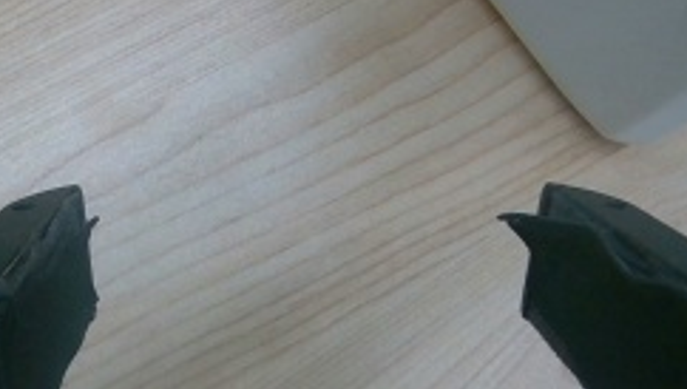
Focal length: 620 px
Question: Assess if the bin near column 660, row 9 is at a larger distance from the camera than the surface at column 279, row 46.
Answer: no

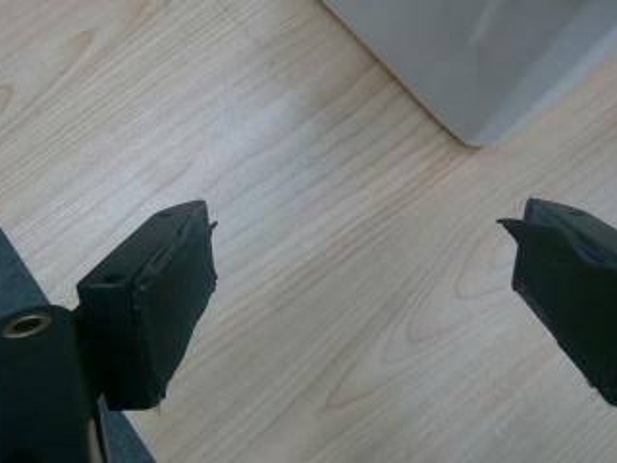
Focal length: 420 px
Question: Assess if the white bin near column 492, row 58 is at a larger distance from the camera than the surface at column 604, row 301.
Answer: yes

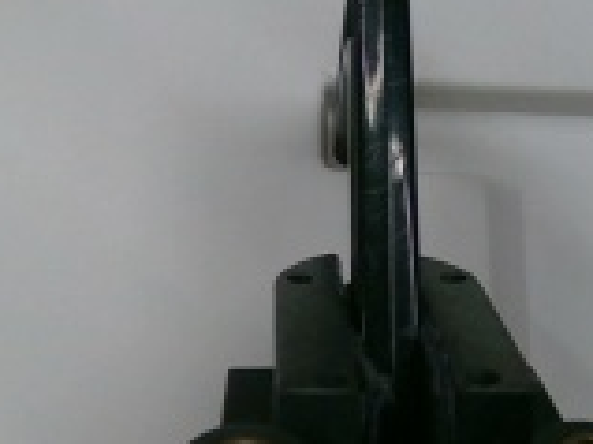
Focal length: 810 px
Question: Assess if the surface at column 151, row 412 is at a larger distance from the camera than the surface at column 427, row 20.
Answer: no

